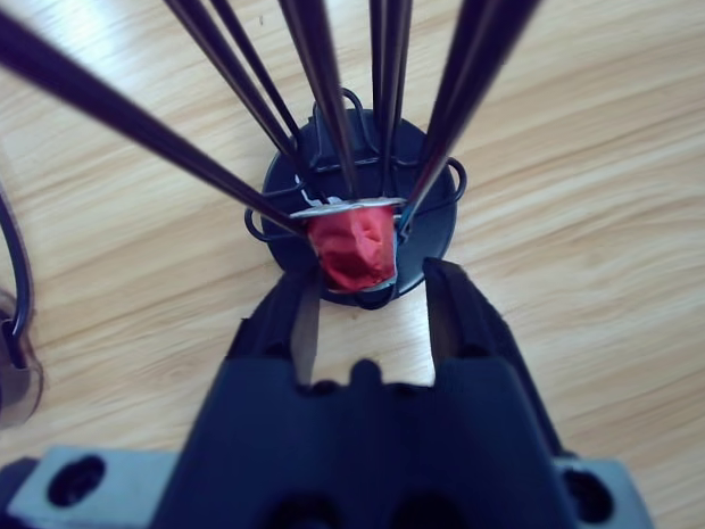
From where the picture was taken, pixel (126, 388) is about 20.4 cm away.
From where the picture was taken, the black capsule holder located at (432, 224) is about 19.0 cm away.
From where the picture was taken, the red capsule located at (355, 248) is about 9.8 cm away.
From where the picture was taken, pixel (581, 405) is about 18.4 cm away.
